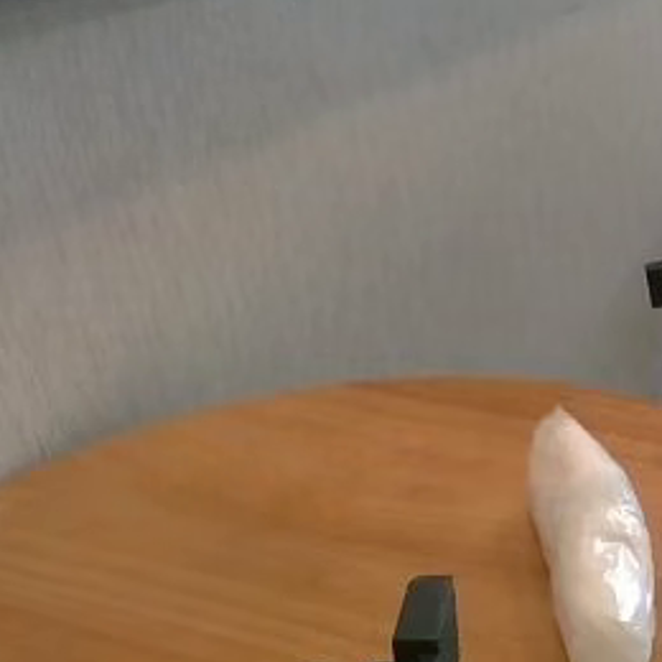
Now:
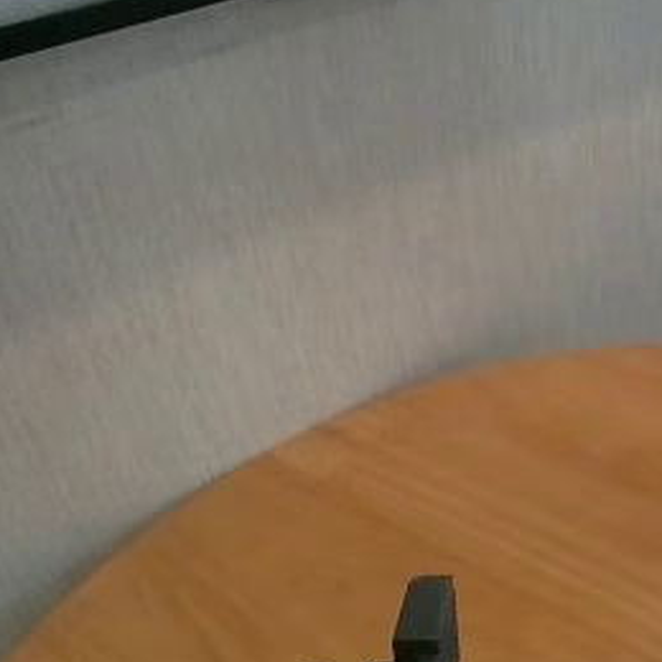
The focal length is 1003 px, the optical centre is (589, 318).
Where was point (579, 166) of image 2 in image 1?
[205, 220]
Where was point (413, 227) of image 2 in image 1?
[19, 295]
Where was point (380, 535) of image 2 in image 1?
[4, 627]
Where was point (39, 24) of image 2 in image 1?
out of view
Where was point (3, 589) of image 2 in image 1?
out of view
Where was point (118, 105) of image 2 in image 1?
out of view
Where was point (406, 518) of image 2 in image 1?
[34, 603]
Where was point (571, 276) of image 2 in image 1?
[212, 333]
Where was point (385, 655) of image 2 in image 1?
out of view
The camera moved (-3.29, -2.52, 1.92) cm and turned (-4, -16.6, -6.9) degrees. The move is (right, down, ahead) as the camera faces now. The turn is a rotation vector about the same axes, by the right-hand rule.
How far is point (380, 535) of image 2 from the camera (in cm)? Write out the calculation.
Match in image 1: (4, 627)
Lens distortion: too large to triangulate
Depth by eye ≈ 47.7 cm
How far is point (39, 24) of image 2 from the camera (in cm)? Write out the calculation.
Match in image 1: out of view, so can't triangulate
Depth by eye ≈ 35.4 cm
